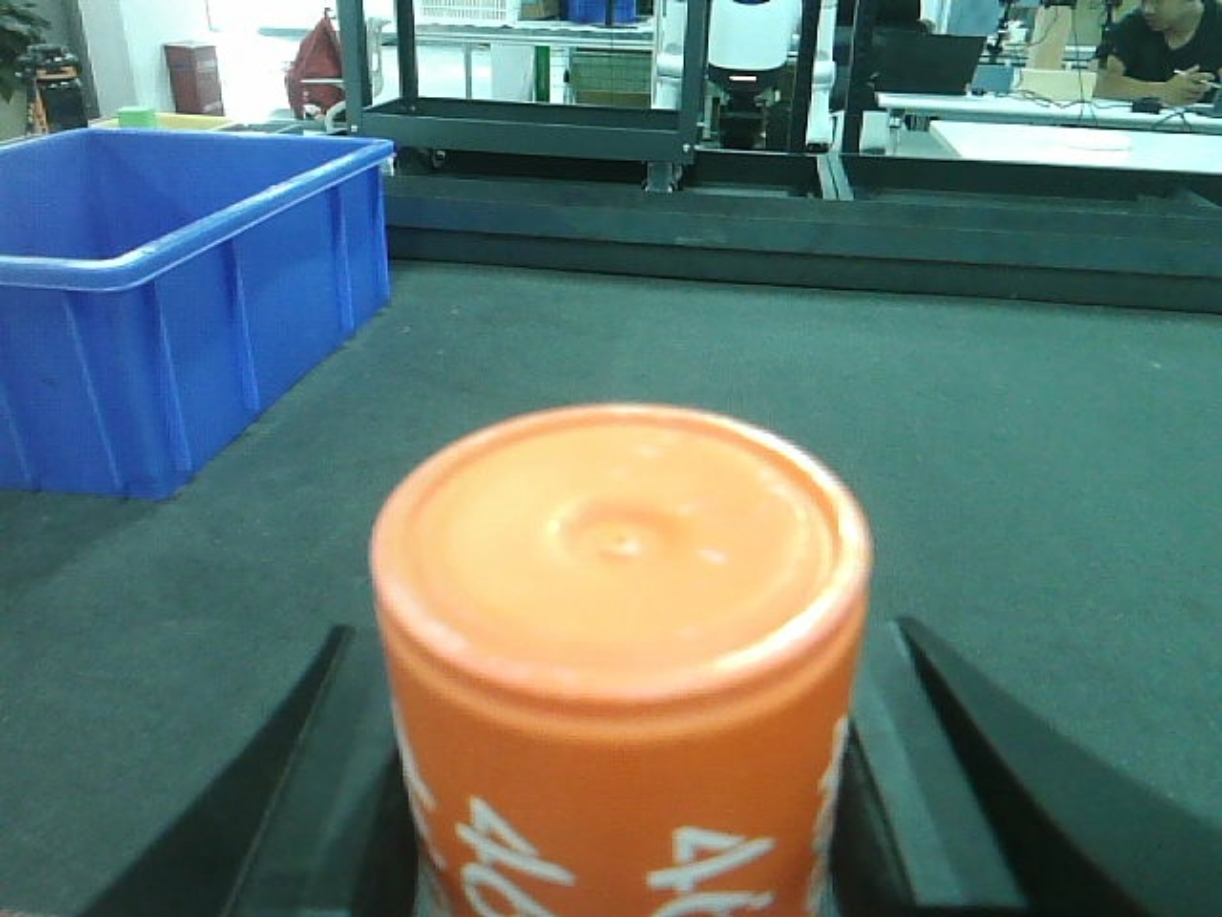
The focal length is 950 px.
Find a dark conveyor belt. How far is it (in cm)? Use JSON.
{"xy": [917, 459], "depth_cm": 74.3}
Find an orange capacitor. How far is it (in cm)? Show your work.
Position in the image: (623, 631)
Edges: (386, 661), (856, 661)
Apparent span = 856 − 386 = 470 px
Real span ≈ 4.2 cm
Depth = focal length × real span / apparent span = 950 × 4.2 / 470 = 8.5 cm
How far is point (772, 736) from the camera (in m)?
0.081
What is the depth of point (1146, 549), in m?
0.633
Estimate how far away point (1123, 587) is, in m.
0.594
